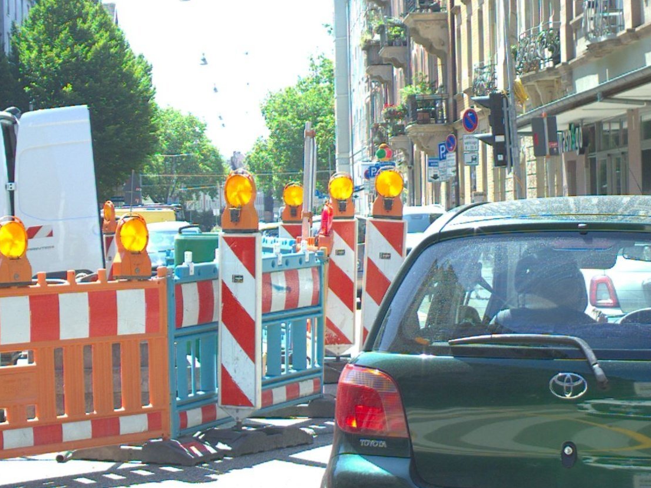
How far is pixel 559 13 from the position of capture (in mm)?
44581

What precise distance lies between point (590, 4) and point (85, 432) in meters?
29.9

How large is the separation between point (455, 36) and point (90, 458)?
173ft

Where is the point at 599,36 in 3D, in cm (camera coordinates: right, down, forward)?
(528, -397, 3897)

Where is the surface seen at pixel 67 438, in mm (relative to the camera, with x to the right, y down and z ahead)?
(-1407, 1055, 11010)

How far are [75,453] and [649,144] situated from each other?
74.8 feet

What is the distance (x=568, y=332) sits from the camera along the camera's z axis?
6.97 m

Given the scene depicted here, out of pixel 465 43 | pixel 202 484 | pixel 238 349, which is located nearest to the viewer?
pixel 202 484

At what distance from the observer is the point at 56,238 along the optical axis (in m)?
20.6

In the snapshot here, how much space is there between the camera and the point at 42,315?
11.0 meters

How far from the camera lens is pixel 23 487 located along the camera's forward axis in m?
10.6

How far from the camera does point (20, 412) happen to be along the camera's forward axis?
1247 centimetres

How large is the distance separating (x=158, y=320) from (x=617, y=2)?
79.0ft

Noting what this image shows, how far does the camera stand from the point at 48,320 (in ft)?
36.0

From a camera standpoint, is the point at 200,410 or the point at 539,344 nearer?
the point at 539,344

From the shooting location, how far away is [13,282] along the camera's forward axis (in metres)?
12.3

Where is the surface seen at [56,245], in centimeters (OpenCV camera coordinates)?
(-275, 1, 2060)

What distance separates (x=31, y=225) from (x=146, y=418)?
31.1ft

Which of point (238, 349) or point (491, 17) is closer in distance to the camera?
point (238, 349)

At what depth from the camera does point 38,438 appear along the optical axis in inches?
428

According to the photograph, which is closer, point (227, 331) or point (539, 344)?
point (539, 344)

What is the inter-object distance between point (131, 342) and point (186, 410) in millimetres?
504

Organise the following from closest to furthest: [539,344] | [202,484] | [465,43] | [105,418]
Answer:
1. [539,344]
2. [202,484]
3. [105,418]
4. [465,43]
